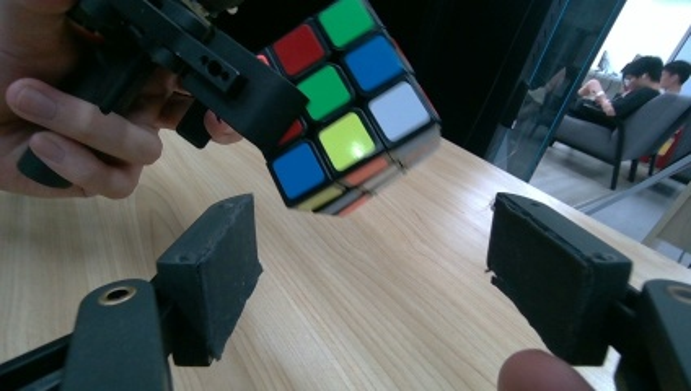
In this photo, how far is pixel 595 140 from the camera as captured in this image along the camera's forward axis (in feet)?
8.837

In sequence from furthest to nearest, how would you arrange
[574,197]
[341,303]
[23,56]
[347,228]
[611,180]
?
[611,180] → [574,197] → [347,228] → [341,303] → [23,56]

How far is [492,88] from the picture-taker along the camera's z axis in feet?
4.371

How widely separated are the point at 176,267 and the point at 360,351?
0.521 feet

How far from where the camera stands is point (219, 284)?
0.245 feet

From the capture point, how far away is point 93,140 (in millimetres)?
165

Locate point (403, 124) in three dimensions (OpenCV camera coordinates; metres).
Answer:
(0.020, -0.024, 0.119)

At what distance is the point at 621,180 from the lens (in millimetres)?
2866

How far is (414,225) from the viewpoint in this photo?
334 millimetres

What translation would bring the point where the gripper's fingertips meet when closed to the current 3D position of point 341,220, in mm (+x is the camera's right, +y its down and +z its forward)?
(-11, 13, 202)

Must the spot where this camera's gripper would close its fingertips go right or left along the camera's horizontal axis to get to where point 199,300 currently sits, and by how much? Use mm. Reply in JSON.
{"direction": "left", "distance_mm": 37}

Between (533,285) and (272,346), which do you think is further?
(272,346)

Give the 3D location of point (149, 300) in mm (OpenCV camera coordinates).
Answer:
(-34, 18, 61)

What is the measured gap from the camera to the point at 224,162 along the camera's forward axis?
36.1 centimetres

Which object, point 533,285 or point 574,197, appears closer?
point 533,285

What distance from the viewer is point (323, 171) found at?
0.398 ft

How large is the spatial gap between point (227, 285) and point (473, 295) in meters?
0.228

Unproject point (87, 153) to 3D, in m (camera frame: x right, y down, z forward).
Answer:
(-0.125, -0.021, 0.171)

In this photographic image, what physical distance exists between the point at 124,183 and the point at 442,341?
207 millimetres

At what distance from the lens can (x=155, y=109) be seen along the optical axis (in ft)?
0.630

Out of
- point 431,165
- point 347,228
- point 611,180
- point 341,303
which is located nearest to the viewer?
point 341,303

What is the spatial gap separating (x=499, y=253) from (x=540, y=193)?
44.4 cm

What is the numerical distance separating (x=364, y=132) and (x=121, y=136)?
0.410 ft

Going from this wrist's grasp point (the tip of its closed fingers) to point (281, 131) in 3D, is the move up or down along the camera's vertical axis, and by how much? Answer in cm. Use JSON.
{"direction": "up", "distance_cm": 3.1}

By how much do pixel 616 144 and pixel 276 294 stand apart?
3228mm

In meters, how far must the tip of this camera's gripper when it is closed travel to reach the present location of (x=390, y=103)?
0.041
